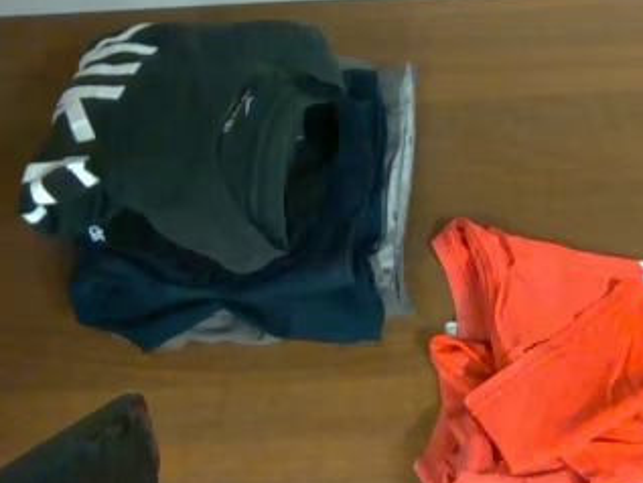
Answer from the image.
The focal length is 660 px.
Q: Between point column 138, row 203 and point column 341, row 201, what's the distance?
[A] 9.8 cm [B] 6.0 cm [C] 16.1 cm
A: [C] 16.1 cm
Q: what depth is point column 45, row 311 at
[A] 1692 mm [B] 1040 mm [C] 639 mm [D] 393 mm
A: [C] 639 mm
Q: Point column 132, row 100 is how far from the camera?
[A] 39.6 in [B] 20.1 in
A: [B] 20.1 in
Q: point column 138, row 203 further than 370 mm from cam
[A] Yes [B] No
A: [A] Yes
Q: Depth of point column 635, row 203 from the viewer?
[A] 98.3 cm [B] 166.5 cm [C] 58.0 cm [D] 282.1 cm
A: [C] 58.0 cm
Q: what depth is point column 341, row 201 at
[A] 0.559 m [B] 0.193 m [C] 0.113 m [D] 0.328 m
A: [A] 0.559 m
